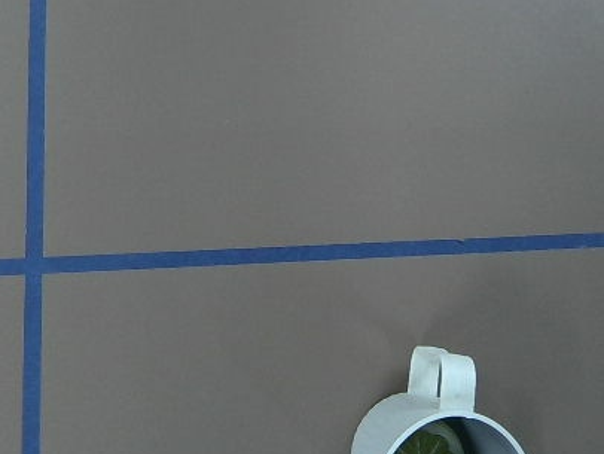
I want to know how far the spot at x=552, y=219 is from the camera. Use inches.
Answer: 18.0in
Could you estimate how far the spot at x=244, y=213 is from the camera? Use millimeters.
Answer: 442mm
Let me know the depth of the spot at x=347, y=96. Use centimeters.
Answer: 45.3cm
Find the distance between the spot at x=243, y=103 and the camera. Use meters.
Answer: 0.447m
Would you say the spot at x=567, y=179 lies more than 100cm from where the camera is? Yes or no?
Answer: no
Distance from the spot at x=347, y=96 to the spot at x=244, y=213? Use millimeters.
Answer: 103mm
